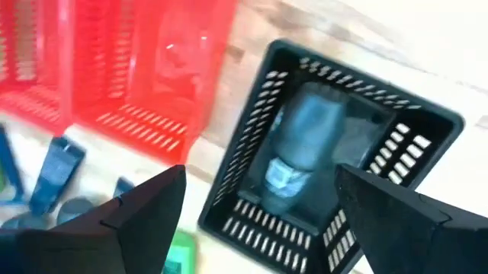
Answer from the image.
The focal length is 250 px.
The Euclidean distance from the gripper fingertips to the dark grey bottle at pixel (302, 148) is 66mm.
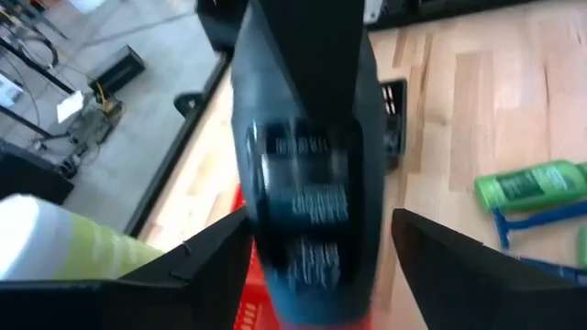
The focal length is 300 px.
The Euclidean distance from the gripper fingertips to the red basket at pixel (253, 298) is 256mm.
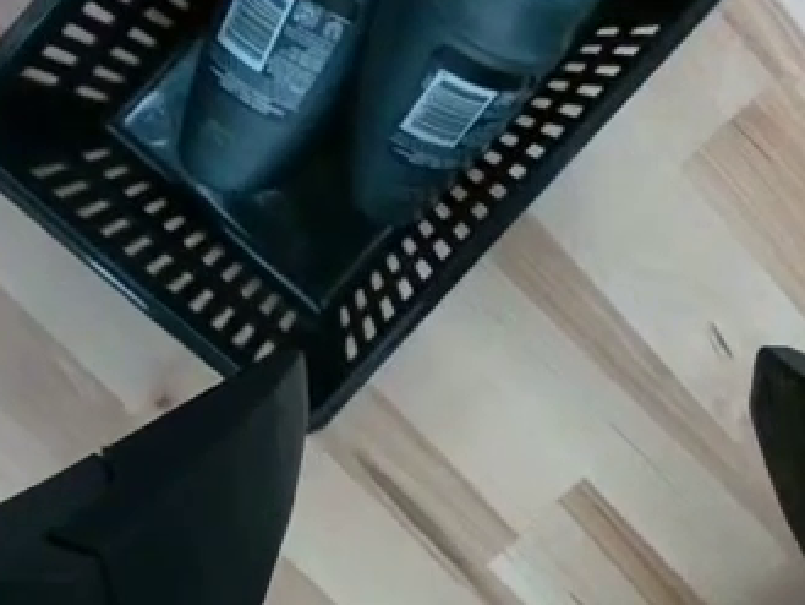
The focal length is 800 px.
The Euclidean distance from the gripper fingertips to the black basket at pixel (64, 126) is 161mm.
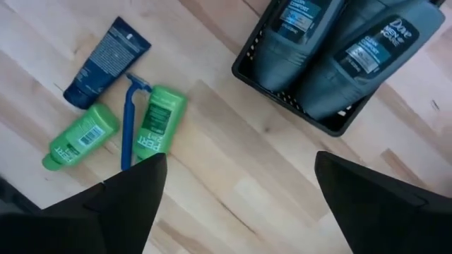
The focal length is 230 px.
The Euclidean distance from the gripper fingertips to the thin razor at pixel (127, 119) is 181mm.
